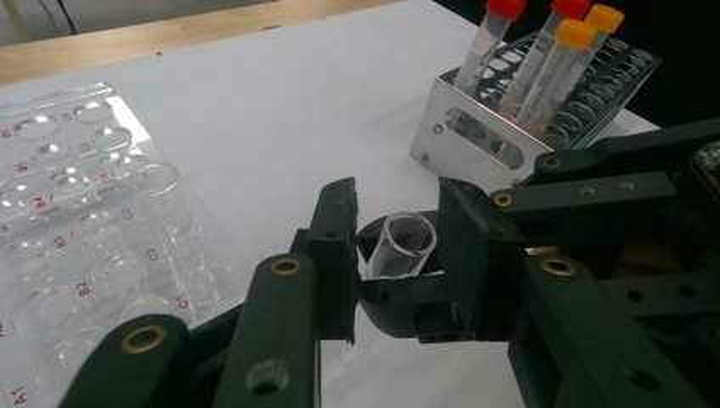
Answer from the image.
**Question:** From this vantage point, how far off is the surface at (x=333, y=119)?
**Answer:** ~0.326 metres

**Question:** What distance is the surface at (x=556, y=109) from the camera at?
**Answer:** ~0.259 metres

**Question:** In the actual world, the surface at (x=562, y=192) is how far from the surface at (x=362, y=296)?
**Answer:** ~0.069 metres

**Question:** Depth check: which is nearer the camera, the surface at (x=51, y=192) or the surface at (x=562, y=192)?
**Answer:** the surface at (x=562, y=192)

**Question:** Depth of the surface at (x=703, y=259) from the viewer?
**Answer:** ~0.095 metres

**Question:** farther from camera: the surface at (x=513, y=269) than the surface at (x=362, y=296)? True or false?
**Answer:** false

